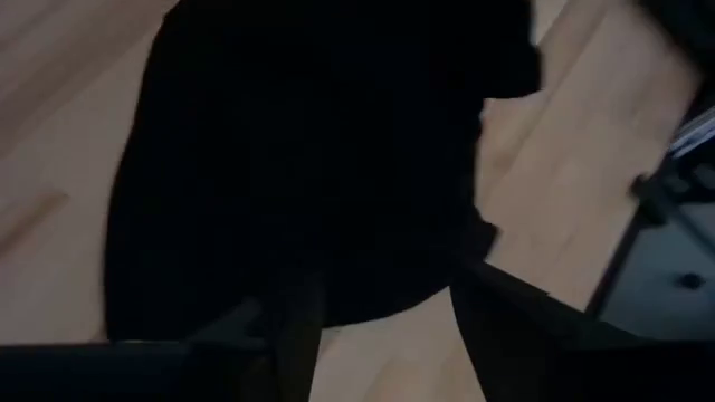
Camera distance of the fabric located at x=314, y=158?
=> Depth: 28.1 cm.
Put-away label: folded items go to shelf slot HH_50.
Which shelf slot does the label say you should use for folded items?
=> The label says to use shelf slot HH_50.
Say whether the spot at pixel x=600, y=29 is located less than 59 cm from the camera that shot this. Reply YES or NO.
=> YES
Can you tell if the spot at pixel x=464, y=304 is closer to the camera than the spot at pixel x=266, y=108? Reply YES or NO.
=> YES
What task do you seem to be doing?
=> You seem to be handling a piece of black cloth on a wooden surface, perhaps to fold or move it.
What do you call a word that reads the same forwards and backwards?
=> A palindrome
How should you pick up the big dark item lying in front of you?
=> Pinch an edge gently and lift it slowly so it doesn't snag or bunch up.
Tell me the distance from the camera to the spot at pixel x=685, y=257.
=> The camera is 152.5 cm from the spot at pixel x=685, y=257.
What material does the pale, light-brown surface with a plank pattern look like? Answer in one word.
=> Wood
